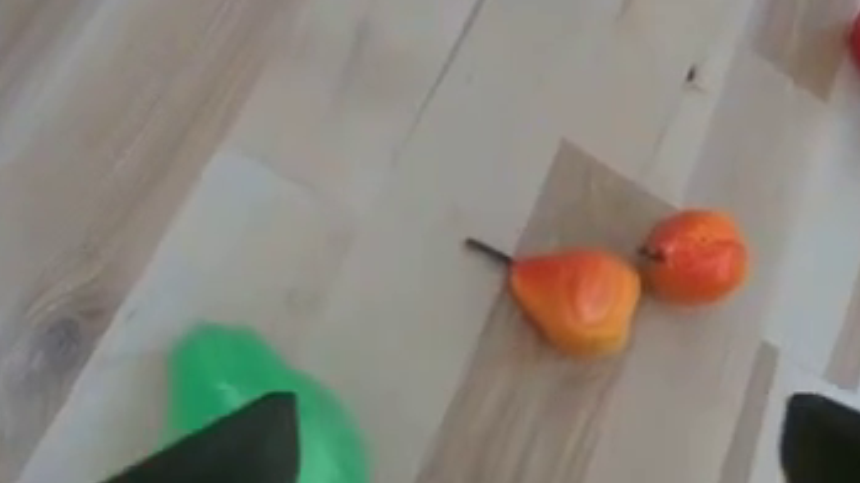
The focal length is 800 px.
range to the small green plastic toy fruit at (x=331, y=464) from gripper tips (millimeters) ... 93
